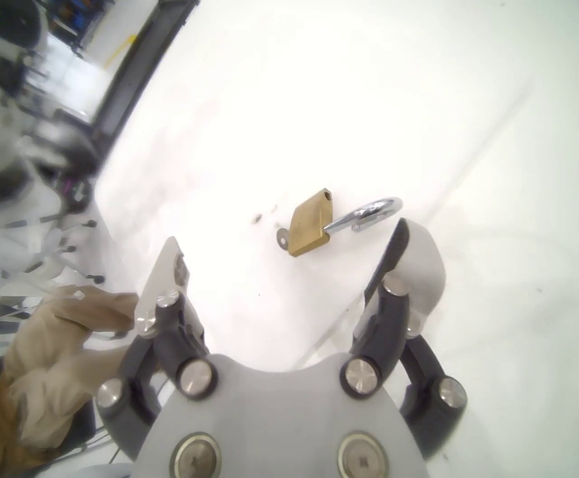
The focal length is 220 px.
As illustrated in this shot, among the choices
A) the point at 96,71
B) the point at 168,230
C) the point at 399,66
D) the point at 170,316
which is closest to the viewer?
the point at 170,316

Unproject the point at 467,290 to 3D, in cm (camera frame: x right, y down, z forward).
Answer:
(11.2, 3.5, 12.8)

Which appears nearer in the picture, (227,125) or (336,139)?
(336,139)

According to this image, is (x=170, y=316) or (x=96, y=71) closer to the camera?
(x=170, y=316)

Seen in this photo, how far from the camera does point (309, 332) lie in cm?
17.0

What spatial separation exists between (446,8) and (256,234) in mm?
245

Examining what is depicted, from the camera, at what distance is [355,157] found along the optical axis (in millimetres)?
174

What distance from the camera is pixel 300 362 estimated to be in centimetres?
16.9

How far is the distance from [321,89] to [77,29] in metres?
5.227

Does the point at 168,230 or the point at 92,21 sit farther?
the point at 92,21

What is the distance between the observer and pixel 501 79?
0.425ft

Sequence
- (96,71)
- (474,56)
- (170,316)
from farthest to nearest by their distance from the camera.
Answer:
1. (96,71)
2. (474,56)
3. (170,316)

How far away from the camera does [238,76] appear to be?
0.261 meters

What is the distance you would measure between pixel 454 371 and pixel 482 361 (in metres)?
0.017

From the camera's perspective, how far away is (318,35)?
0.691 ft

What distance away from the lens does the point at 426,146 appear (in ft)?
0.491

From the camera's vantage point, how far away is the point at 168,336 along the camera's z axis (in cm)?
6.7

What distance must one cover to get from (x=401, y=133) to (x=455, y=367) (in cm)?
16.1

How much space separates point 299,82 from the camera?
21.3cm

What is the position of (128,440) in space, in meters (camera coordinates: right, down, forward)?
(-0.042, 0.056, 0.053)

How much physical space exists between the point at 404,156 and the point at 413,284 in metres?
0.120

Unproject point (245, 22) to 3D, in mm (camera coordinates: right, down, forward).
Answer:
(-52, -276, 270)

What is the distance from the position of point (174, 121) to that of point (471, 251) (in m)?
0.380
